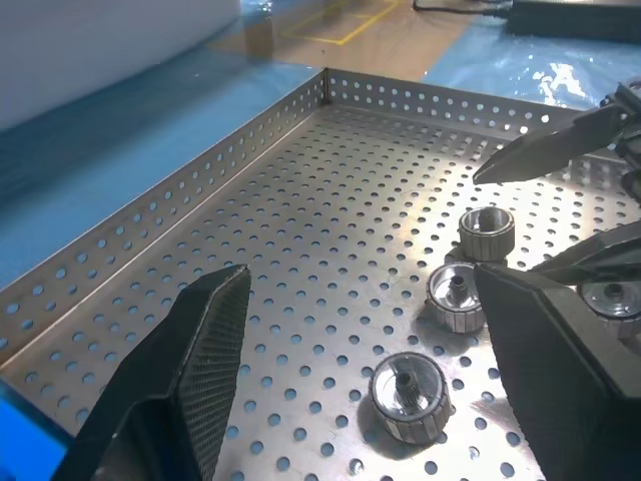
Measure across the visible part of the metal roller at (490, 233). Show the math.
Actual span ≈ 3.3 cm
Opposite edges: (460, 233), (514, 233)
Span in the image = 514 - 460 = 54 px
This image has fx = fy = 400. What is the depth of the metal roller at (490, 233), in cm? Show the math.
Distance = focal length * actual span / span in the image = 400 * 3.3 / 54 = 24.4 cm
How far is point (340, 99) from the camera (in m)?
0.452
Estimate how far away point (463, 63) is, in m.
0.529
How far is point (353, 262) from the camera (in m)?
0.275
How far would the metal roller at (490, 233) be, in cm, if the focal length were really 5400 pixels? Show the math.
Distance = focal length * actual span / span in the image = 5400 * 3.3 / 54 = 330.0 cm
